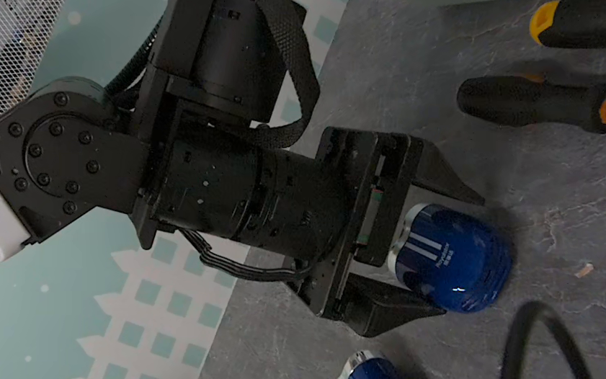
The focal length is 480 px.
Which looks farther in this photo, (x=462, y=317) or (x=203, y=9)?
(x=462, y=317)

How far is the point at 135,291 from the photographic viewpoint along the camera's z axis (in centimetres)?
65.1

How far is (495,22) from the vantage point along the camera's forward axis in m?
0.417

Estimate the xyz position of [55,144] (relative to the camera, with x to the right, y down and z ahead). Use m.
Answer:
(-0.112, -0.019, 0.199)

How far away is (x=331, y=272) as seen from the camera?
0.290m

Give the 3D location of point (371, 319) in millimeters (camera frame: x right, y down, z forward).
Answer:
(35, 70, 298)

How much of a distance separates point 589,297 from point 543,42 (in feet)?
0.477

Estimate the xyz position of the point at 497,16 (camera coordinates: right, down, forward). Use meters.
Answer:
(0.141, -0.124, 0.417)

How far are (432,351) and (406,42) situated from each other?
282mm

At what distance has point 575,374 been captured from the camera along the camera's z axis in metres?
0.279

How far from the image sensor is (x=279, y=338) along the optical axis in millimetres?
505

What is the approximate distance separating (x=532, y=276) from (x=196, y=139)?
0.207 metres

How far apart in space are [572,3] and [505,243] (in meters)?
0.134

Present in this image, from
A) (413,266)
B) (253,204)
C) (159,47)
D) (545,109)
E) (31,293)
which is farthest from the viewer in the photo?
(31,293)

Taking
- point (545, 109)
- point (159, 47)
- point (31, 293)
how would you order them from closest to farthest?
point (159, 47)
point (545, 109)
point (31, 293)

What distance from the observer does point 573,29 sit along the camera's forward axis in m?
0.322

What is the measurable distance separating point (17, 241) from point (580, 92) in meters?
0.307

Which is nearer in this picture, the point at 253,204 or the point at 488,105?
the point at 253,204

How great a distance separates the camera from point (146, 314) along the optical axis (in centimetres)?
66.2

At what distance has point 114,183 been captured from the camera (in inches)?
8.44

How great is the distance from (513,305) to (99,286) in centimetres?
50.8

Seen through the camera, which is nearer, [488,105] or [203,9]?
[203,9]

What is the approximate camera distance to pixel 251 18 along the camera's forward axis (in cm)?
23.4
